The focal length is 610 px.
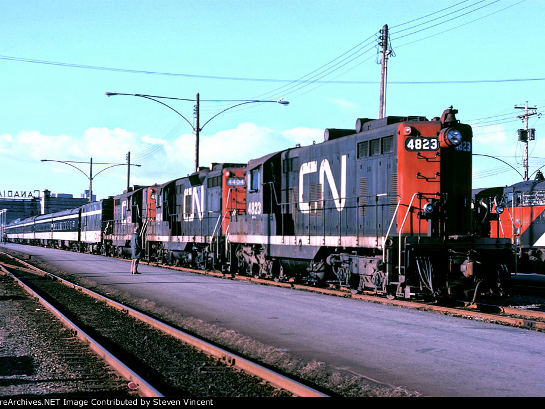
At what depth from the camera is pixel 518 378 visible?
21.4ft

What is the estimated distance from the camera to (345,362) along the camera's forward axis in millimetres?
7377

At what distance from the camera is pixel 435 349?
8.13 metres

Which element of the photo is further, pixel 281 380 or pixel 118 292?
pixel 118 292

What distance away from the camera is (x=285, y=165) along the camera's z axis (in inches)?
729

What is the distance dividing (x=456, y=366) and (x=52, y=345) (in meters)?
5.45

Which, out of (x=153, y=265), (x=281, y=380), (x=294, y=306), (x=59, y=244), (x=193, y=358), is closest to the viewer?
(x=281, y=380)

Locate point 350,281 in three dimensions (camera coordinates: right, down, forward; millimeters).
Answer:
(1903, 1881, 14951)

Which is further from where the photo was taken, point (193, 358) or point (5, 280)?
point (5, 280)

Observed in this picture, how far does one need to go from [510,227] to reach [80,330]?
20496mm

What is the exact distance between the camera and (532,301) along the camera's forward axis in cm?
1483

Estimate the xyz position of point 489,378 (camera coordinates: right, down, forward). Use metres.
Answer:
(2.30, 1.84, 6.47)

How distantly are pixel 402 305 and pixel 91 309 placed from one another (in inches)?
257

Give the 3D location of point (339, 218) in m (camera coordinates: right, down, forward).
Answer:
(1.68, 0.34, 15.32)

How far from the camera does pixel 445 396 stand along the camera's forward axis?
5.74 meters

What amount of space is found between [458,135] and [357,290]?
4.37m

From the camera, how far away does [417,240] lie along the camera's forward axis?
12564mm

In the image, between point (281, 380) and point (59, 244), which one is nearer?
point (281, 380)

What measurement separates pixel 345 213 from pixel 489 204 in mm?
3368

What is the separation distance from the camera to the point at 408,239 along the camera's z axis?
41.1 feet

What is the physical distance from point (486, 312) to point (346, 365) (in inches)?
247

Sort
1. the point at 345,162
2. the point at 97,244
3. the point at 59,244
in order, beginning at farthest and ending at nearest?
the point at 59,244 → the point at 97,244 → the point at 345,162

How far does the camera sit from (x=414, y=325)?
10096 millimetres
